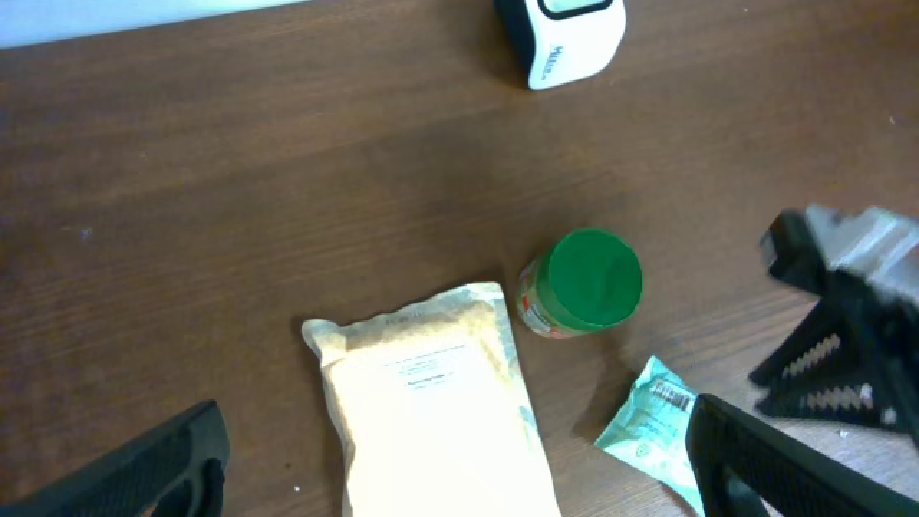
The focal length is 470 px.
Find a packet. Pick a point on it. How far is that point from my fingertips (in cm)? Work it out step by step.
Where the fingertips would meet: at (455, 424), depth ≈ 9.5 cm
Packet: at (425, 389), depth ≈ 32.5 cm
Ahead = object depth - fingertip depth = 32.5 - 9.5 = 23.0 cm
Right of the fingertips ≈ -2.3 cm
Down from the fingertips ≈ 5.7 cm
Distance = √(ahead² + right² + down²) = √(23.0² + (-2.3)² + 5.7²) = 23.8 cm
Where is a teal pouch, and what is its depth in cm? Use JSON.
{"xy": [642, 438], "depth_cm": 32.6}
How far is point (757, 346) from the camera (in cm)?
39.8
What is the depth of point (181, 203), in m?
0.35
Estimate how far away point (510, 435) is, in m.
0.33
